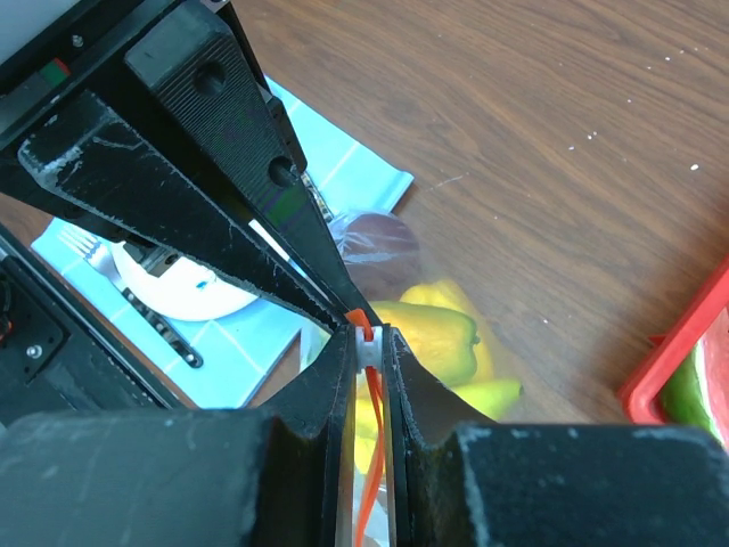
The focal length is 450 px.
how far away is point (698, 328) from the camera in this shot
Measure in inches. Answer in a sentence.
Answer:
The distance between the lens and point (698, 328) is 12.2 inches.
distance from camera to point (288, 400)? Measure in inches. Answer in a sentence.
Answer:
The range from the camera to point (288, 400) is 3.3 inches.
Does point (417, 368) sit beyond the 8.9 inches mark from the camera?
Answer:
No.
